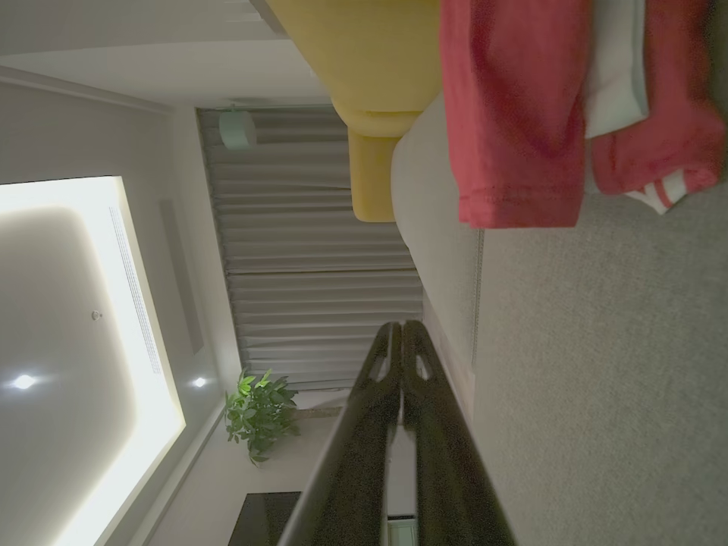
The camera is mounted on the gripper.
* **the point at (21,254) range from camera (metres):** 2.28
* **the point at (29,139) distance from lens (metres):** 2.23
* **sensor-to-point at (29,353) distance (metres):** 2.31
* **distant one of the point at (555,502), the point at (5,49):** point at (5,49)
